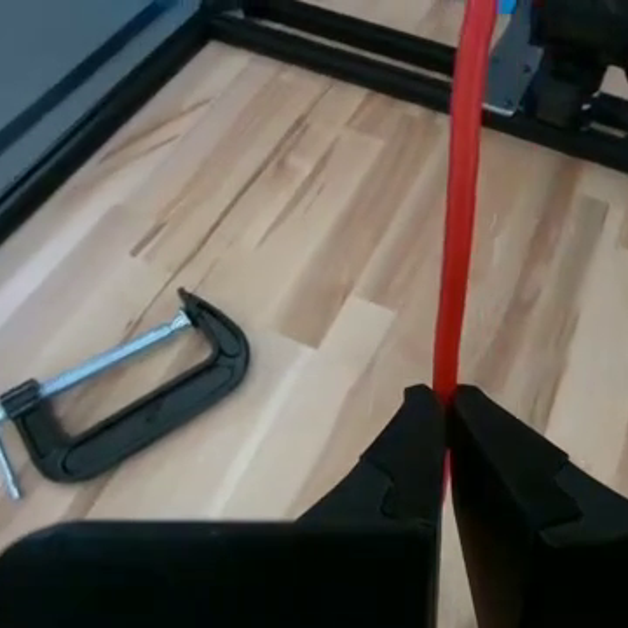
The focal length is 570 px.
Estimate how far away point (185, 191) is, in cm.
48.0
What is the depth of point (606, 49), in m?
0.423
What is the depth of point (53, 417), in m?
0.363
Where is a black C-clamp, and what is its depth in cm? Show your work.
Position in the image: (72, 459)
Edge pixels: (0, 463), (235, 326)
Span in the image = sqrt((235 - 0)^2 + (463 - 326)^2) = 272 px
Physical span ≈ 17.0 cm
Distance from the camera = focal length * physical span / span in the image = 570 * 17.0 / 272 = 35.6 cm
